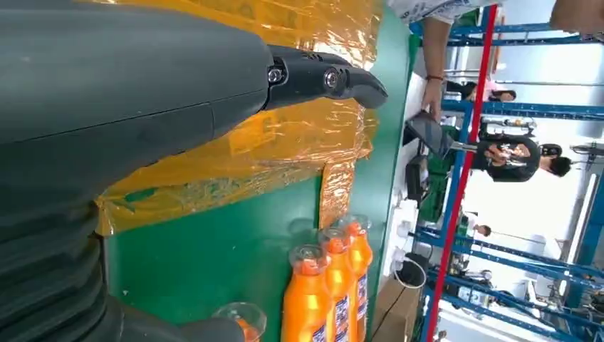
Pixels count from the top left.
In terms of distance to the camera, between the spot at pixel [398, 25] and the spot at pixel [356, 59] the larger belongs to the spot at pixel [398, 25].
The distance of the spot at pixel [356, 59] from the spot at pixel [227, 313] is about 0.437 meters.
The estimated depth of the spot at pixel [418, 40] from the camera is 0.809 meters.
